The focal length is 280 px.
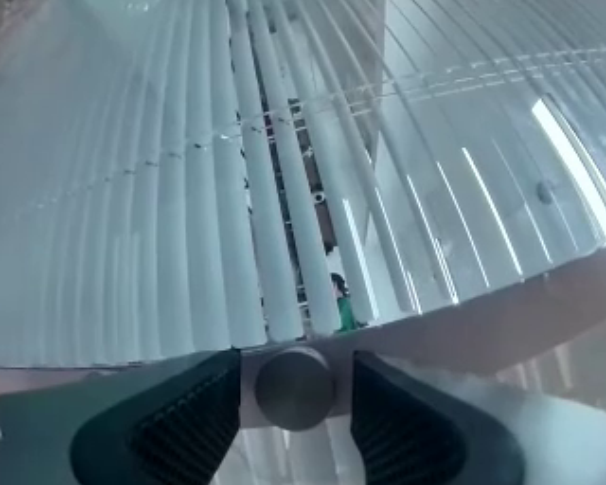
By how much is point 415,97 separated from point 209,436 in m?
0.214

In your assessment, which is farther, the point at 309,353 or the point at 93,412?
the point at 309,353

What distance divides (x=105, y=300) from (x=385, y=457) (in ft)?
0.556

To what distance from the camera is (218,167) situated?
179mm

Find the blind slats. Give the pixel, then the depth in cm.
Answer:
[320,177], 16.6 cm

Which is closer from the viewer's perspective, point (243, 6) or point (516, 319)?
point (516, 319)

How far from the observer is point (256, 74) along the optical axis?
20.5 centimetres

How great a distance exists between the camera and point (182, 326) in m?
0.143

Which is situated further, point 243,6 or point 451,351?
point 243,6

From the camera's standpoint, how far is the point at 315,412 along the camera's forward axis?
3.92 inches

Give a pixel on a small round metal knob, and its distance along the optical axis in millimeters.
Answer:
(296,389), 103 millimeters

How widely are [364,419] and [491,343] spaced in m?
0.064

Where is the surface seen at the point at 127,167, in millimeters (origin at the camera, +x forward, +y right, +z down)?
(194, -134, -55)

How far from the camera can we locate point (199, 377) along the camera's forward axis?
0.257ft

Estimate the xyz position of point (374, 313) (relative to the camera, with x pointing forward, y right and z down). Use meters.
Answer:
(0.130, 0.033, 0.033)

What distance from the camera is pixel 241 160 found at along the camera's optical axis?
179 millimetres

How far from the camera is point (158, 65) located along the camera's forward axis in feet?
0.765

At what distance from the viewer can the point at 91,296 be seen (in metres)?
0.159

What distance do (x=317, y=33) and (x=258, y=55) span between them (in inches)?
2.26
